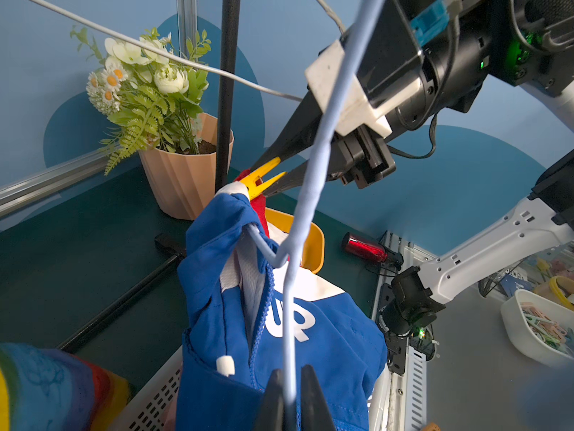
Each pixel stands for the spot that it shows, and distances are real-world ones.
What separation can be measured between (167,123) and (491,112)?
2.157 ft

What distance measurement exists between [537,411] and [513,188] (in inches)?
18.13

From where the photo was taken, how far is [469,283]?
0.394 metres

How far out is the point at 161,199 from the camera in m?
0.541

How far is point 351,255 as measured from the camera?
65.2cm

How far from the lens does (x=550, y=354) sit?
0.532 meters

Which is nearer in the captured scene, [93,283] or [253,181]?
[253,181]

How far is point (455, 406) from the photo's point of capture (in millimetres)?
432

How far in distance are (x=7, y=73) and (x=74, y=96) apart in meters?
0.096

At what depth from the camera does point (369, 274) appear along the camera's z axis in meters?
0.617

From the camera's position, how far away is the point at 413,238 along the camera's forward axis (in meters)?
0.746

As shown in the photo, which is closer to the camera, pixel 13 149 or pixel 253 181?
pixel 253 181

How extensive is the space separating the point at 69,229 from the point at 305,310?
52.3 centimetres

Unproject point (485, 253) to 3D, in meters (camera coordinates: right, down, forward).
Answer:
(0.313, 0.057, 0.371)

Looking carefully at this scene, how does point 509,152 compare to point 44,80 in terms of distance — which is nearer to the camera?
point 44,80

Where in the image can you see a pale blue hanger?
[309, 194]

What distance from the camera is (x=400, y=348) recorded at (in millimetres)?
479

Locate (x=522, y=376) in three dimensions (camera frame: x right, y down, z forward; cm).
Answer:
(53.4, 34.0, 51.3)
